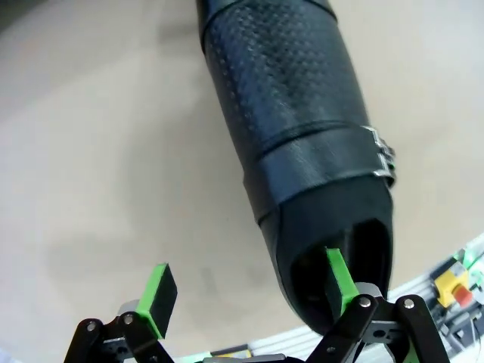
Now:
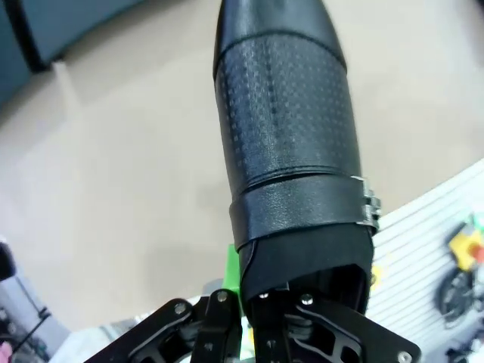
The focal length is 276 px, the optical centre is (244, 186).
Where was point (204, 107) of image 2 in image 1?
[178, 148]
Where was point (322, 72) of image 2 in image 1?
moved
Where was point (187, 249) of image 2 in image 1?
hidden
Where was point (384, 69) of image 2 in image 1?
[452, 118]
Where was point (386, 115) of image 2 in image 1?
[437, 179]
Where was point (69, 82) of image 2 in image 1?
out of view
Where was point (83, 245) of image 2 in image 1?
[20, 298]
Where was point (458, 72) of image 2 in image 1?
out of view
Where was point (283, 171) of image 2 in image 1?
moved
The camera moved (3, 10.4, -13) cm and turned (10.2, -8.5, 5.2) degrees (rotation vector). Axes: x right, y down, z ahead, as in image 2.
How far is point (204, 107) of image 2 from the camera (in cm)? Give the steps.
Match in image 1: (178, 148)
Lens distortion: small
Corrected for the turn = (178, 148) rotated by (-10.2, 8.5, -5.2) degrees = (220, 202)
Shift in y = 202 − 107 = 95 px
Pixels from centre = 202 − 186 = 16 px
Depth = (focal length × move down − pixels from centre × move ahead) / shift = (276 × 10.4 − 16 × (-13)) / 95 = (2870.4 − (-208)) / 95 = 3078.4 / 95 = 32.4 cm
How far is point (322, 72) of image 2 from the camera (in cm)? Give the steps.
Match in image 1: it moved, so can't triangulate
Depth ≈ 11.6 cm
